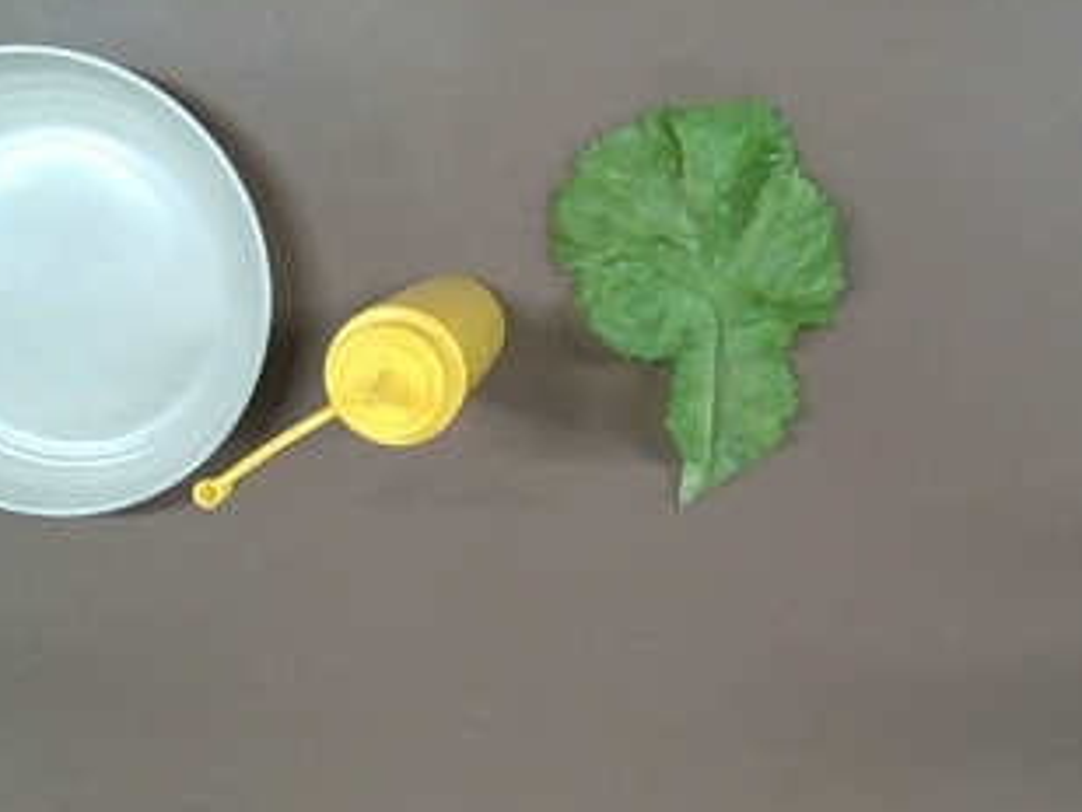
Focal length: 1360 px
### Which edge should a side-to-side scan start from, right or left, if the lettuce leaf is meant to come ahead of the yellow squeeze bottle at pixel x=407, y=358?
right

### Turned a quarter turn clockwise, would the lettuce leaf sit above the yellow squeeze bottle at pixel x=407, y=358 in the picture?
no

